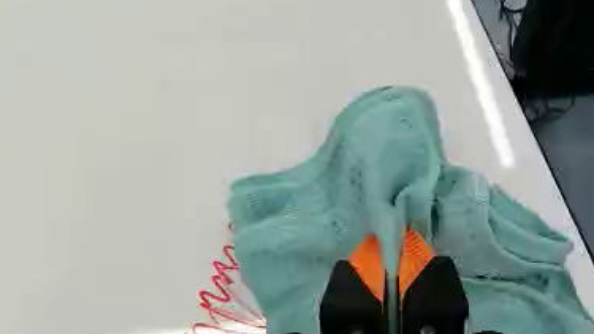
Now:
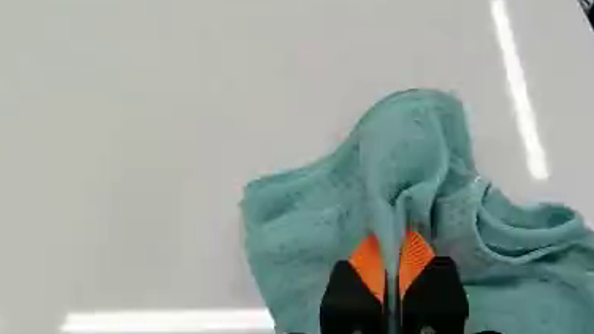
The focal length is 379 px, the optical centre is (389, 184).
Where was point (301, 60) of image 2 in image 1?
[183, 60]
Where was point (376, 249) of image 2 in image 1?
moved
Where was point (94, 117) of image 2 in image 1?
out of view
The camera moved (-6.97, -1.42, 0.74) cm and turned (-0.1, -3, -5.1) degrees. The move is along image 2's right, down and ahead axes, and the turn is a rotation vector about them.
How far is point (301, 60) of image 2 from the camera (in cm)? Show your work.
In image 1: (183, 60)
Lens distortion: small
Without the rotation = (183, 60) rotated by (0.1, 3, 5.1) degrees = (219, 46)
Parallax in x = 219 − 301 = -82 px
Pixels from centre = 219 − 389 = -170 px
Depth = (focal length × move right − pixels from centre × move ahead) / parallax = (379 × (-6.97) − (-170) × 0.74) / (-82) = (-2641.63 − (-125.8)) / (-82) = -2515.83 / (-82) = 30.7 cm
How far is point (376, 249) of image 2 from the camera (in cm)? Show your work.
In image 1: it moved, so can't triangulate
Depth by eye ≈ 17.4 cm
